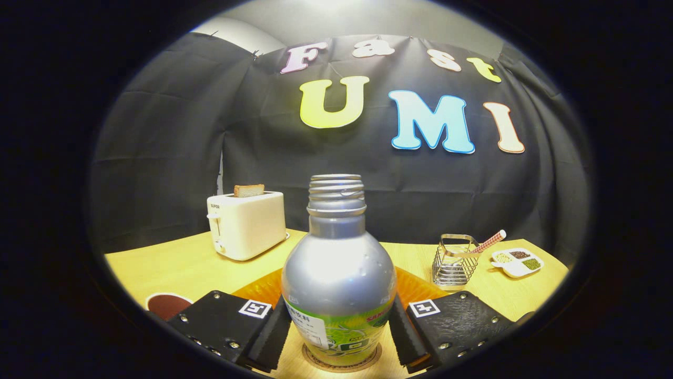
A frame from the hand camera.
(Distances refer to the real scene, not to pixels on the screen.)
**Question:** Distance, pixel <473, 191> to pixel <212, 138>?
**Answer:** 133.8 cm

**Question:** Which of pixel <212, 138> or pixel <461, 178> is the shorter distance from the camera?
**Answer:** pixel <461, 178>

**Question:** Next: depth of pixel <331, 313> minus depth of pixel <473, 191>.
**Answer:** -43.2 cm

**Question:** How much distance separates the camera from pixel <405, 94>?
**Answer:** 54.7 cm

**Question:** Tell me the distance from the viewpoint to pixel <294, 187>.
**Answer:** 69.2 cm

